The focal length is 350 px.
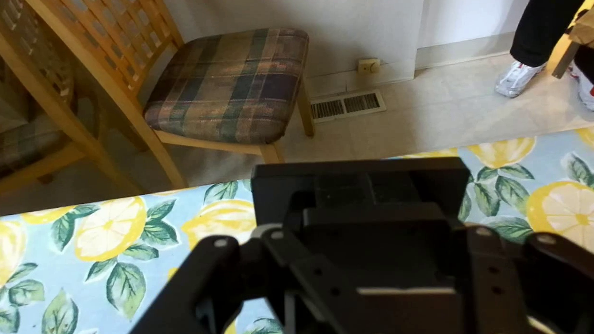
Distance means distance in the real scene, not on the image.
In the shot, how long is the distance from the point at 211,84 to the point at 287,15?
483 millimetres

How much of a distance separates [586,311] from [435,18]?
5.100 ft

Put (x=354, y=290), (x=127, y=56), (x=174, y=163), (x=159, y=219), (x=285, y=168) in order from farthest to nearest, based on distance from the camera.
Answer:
1. (x=174, y=163)
2. (x=127, y=56)
3. (x=159, y=219)
4. (x=285, y=168)
5. (x=354, y=290)

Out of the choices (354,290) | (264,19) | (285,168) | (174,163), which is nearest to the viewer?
(354,290)

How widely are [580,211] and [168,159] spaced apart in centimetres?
105.6

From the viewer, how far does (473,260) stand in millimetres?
100

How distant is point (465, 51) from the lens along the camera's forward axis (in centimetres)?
156.5

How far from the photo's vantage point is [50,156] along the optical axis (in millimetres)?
1001

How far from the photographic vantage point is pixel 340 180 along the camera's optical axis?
6.20 inches

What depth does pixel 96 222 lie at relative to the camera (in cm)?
37.7

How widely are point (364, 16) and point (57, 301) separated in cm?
128.9

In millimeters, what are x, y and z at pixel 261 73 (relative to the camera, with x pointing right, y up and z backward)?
(-99, 262, -985)

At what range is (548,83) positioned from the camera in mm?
1445

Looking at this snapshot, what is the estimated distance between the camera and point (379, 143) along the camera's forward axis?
54.87 inches

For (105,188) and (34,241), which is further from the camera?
(105,188)

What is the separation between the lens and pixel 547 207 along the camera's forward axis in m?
0.313

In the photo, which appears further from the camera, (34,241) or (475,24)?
(475,24)

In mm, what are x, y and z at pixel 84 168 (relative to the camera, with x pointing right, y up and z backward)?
(-936, -5, -1550)

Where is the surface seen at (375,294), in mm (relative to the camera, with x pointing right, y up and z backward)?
(21, -35, -96)

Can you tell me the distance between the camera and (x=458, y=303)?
0.090 meters

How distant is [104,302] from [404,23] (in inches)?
53.23

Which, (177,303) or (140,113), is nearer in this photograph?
(177,303)

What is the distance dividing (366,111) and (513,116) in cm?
56.7
